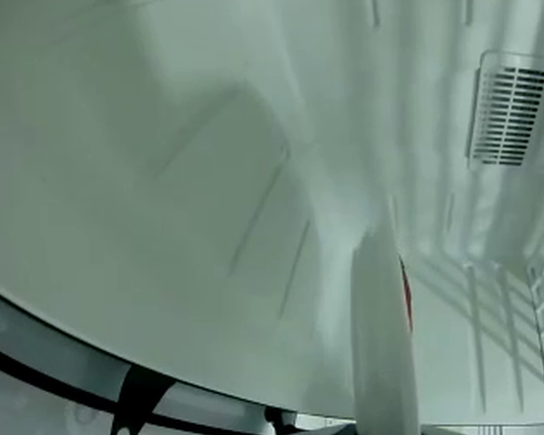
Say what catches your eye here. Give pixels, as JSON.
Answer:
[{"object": "plate", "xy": [384, 353]}, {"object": "red food", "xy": [404, 302]}]

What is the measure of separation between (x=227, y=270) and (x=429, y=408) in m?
0.218

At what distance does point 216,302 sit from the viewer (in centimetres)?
14.8

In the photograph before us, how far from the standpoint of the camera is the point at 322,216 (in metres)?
0.266

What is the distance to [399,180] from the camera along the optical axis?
23.2 centimetres

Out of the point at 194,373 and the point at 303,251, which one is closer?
the point at 194,373

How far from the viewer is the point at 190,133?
0.147m

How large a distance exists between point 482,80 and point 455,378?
266 mm

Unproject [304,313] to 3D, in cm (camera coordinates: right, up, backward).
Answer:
(2.5, -8.3, -22.1)

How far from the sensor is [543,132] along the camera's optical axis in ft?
0.453

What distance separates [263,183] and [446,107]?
148mm

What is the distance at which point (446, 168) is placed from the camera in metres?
0.204

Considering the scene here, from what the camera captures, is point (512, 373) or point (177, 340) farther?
point (512, 373)

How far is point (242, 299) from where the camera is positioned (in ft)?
0.539

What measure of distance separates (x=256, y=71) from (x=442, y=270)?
0.897 feet

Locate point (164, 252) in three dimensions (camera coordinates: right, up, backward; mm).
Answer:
(-50, -15, -128)

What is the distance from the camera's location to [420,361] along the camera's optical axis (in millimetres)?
202
